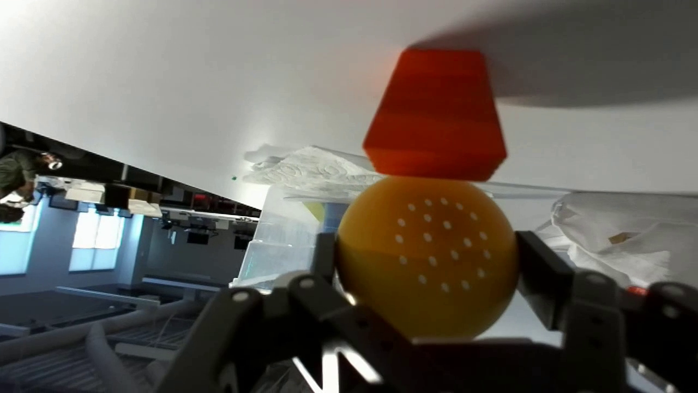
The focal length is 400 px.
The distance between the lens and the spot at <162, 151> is 329 millimetres.
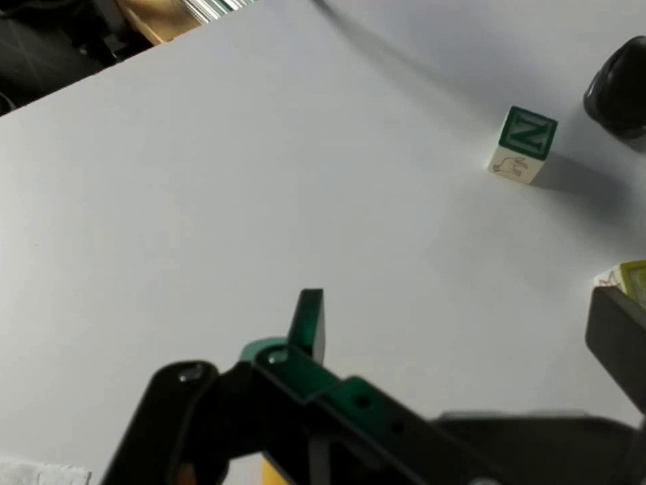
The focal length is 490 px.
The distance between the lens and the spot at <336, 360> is 278 millimetres.
